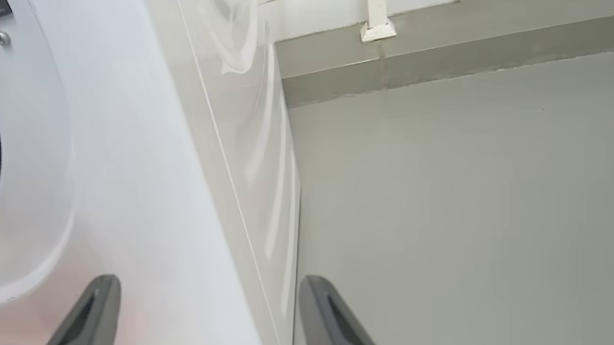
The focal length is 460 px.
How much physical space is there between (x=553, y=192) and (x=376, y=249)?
0.247 m

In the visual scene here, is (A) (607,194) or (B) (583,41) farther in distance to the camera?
(B) (583,41)

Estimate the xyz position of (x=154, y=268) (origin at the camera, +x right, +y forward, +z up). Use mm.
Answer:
(-119, 339, -76)

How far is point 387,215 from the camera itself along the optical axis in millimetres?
711

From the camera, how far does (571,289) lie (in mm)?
565

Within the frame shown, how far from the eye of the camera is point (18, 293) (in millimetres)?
360

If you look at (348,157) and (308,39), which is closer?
(348,157)

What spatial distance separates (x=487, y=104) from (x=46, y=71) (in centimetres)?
80.4

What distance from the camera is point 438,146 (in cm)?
82.9

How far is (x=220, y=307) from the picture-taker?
0.367 meters

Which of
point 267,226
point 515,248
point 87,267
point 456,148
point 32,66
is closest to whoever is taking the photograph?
point 32,66

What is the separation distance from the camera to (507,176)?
741 mm

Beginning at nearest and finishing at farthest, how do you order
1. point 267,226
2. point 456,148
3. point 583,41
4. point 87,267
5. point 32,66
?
1. point 32,66
2. point 87,267
3. point 267,226
4. point 456,148
5. point 583,41

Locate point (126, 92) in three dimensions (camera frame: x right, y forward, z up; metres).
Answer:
(-0.105, 0.254, 0.048)

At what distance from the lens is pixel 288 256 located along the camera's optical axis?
0.570m

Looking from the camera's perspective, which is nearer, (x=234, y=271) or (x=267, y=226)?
(x=234, y=271)

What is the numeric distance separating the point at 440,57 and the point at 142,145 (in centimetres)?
83.2

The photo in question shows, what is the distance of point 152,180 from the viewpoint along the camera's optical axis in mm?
290

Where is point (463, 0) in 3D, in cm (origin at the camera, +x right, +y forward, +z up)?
(34.0, 115.9, 38.5)

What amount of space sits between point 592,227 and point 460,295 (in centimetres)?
19.1

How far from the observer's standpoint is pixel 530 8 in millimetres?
1047

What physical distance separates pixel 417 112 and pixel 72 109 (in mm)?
755

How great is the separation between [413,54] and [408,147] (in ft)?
0.804
